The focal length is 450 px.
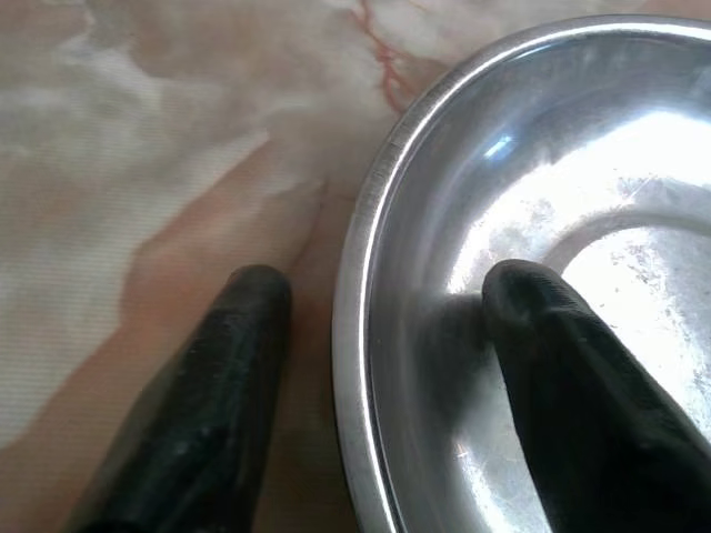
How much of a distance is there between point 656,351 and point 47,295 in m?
0.149

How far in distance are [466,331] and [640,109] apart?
91mm

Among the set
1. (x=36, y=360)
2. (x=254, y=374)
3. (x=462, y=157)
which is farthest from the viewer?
(x=462, y=157)

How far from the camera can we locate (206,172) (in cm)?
12.3

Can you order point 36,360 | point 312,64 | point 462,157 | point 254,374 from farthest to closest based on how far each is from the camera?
1. point 312,64
2. point 462,157
3. point 36,360
4. point 254,374

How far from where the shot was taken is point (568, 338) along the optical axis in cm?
6.9

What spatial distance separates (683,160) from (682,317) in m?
0.049

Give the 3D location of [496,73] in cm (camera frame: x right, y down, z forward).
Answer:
(3.4, -4.7, 11.1)

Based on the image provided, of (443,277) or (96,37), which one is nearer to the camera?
(443,277)

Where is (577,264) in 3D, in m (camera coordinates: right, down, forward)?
(0.060, 0.001, 0.123)

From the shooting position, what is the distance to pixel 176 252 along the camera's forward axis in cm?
11.1

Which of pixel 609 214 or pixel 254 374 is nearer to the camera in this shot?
pixel 254 374

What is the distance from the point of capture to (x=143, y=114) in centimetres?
13.1

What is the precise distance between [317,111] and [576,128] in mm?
78

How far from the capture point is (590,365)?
64 mm

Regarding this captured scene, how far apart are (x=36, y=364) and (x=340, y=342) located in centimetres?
6.9

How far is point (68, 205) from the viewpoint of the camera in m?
0.114

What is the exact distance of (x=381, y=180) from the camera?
0.096 metres

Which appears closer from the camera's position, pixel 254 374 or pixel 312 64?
pixel 254 374

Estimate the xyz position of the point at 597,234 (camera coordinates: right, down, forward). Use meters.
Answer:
(0.068, -0.008, 0.128)

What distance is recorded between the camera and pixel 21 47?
0.455 ft

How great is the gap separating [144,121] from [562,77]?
0.391 ft

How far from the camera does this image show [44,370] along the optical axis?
0.310ft
